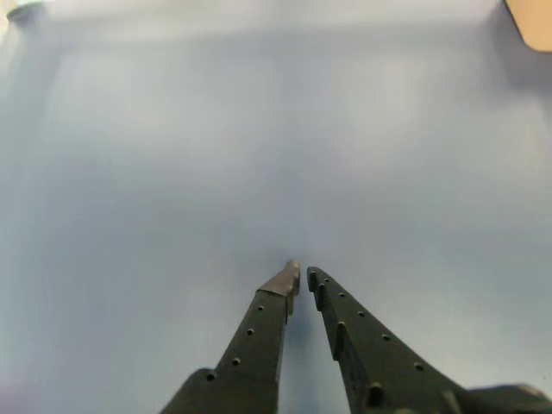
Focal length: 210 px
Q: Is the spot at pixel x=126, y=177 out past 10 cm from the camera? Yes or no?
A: Yes
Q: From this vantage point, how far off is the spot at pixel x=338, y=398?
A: Approximately 12.4 cm
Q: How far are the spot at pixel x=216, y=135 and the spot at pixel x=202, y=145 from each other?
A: Approximately 1.3 cm
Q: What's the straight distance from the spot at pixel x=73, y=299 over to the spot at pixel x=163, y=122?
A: Approximately 14.3 cm
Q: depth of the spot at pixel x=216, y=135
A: Approximately 16.4 cm
